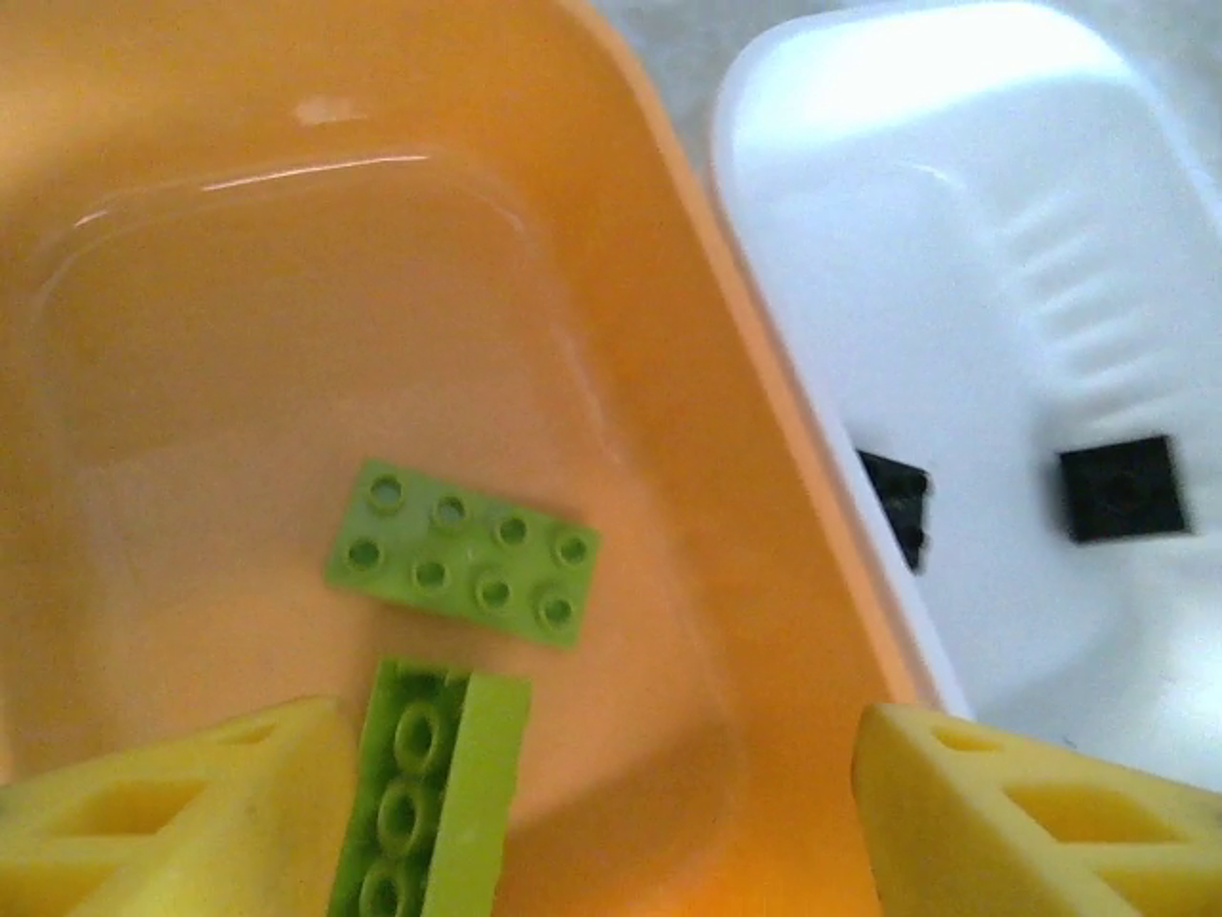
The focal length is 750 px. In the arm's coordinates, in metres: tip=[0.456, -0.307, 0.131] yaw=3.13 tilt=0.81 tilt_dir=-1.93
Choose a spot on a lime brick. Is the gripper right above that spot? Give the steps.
Lime brick: at (430, 791)
Where the gripper would land: (482, 716)
Error right in the image ≈ -0.009 m
Error up in the image ≈ -0.016 m
Image right, in the arm's axes = (cos(yaw), sin(yaw)) = (cos(3.13), sin(3.13)) = (-1.000, 0.012)
Image up, in the arm's axes = (-sin(yaw), cos(yaw)) = (-0.012, -1.000)
Move = error right * image right + error up * image up = -0.009 * (-1.000, 0.012) + (-0.016) * (-0.012, -1.000) = (0.009, 0.016) m
Goal = tip + move = (0.456, -0.307) + (0.009, 0.016) = (0.465, -0.291) m
Distance to move = sqrt(0.009^2 + 0.016^2) = 0.018 m
Lined up (within 0.02 m)? 0.018 < 0.02, so yes
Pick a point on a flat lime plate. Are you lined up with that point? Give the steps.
Flat lime plate: at (461, 554)
Where the gripper would land: (482, 716)
Error right in the image ≈ -0.004 m
Error up in the image ≈ 0.037 m
Image right, in the arm's axes = (cos(yaw), sin(yaw)) = (cos(3.13), sin(3.13)) = (-1.000, 0.012)
Image up, in the arm's axes = (-sin(yaw), cos(yaw)) = (-0.012, -1.000)
Move = error right * image right + error up * image up = -0.004 * (-1.000, 0.012) + 0.037 * (-0.012, -1.000) = (0.004, -0.037) m
Goal = tip + move = (0.456, -0.307) + (0.004, -0.037) = (0.460, -0.344) m
Distance to move = sqrt(0.004^2 + (-0.037)^2) = 0.037 m
Lined up (within 0.02 m)? 0.037 >= 0.02, so no
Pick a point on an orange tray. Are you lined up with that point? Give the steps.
Orange tray: at (231, 251)
Where the gripper would land: (482, 716)
Error right in the image ≈ -0.067 m
Error up in the image ≈ 0.114 m
Image right, in the arm's axes = (cos(yaw), sin(yaw)) = (cos(3.13), sin(3.13)) = (-1.000, 0.012)
Image up, in the arm's axes = (-sin(yaw), cos(yaw)) = (-0.012, -1.000)
Move = error right * image right + error up * image up = -0.067 * (-1.000, 0.012) + 0.114 * (-0.012, -1.000) = (0.066, -0.115) m
Goal = tip + move = (0.456, -0.307) + (0.066, -0.115) = (0.522, -0.422) m
Distance to move = sqrt(0.066^2 + (-0.115)^2) = 0.133 m
Lined up (within 0.02 m)? 0.133 >= 0.02, so no
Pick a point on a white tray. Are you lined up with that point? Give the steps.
White tray: at (955, 230)
Where the gripper would land: (482, 716)
Error right in the image ≈ 0.167 m
Error up in the image ≈ 0.167 m
Image right, in the arm's axes = (cos(yaw), sin(yaw)) = (cos(3.13), sin(3.13)) = (-1.000, 0.012)
Image up, in the arm's axes = (-sin(yaw), cos(yaw)) = (-0.012, -1.000)
Move = error right * image right + error up * image up = 0.167 * (-1.000, 0.012) + 0.167 * (-0.012, -1.000) = (-0.169, -0.165) m
Goal = tip + move = (0.456, -0.307) + (-0.169, -0.165) = (0.287, -0.472) m
Distance to move = sqrt((-0.169)^2 + (-0.165)^2) = 0.236 m
Lined up (within 0.02 m)? 0.236 >= 0.02, so no
